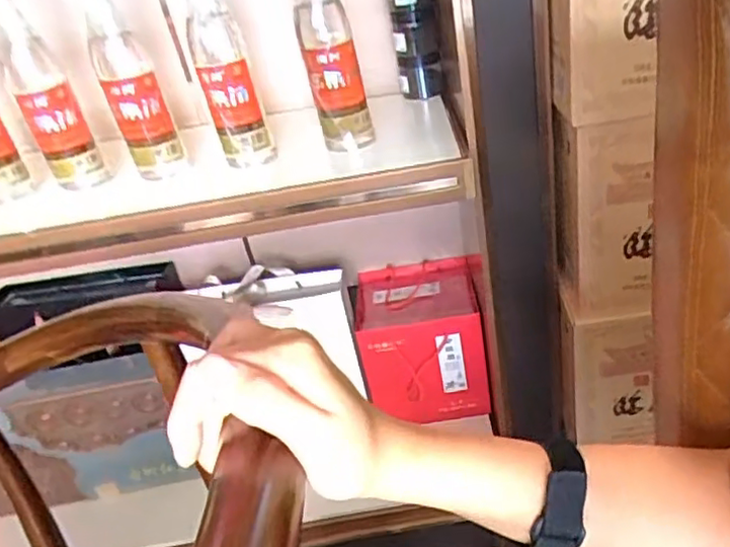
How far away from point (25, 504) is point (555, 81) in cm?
70.1

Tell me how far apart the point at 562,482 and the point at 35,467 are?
108.0 centimetres

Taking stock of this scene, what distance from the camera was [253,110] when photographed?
88.2 cm

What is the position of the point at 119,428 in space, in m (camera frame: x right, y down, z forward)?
(-0.403, 0.267, 1.144)

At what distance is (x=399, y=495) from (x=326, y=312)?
77.5 centimetres

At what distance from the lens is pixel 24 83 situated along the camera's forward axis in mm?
886

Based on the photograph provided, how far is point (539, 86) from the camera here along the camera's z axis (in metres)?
0.79

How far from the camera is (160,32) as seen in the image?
3.786 ft

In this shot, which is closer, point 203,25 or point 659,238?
point 659,238

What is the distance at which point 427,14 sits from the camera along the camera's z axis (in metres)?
1.04

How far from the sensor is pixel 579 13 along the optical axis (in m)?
0.68

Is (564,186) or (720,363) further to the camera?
(564,186)

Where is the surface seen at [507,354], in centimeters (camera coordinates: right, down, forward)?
(22.7, 12.8, 99.2)

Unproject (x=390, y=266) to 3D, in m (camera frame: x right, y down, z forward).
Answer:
(0.055, -0.009, 1.267)

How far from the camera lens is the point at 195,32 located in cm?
85.0

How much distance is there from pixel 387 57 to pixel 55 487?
90.4 cm

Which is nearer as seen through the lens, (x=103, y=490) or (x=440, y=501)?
(x=440, y=501)

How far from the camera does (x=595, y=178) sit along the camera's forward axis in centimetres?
77.1

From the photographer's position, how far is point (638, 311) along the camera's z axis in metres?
0.84

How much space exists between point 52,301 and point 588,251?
943mm

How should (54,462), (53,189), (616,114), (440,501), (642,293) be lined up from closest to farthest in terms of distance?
(440,501) → (616,114) → (642,293) → (53,189) → (54,462)

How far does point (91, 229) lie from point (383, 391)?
538 mm

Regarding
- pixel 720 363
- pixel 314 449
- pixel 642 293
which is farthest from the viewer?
pixel 642 293
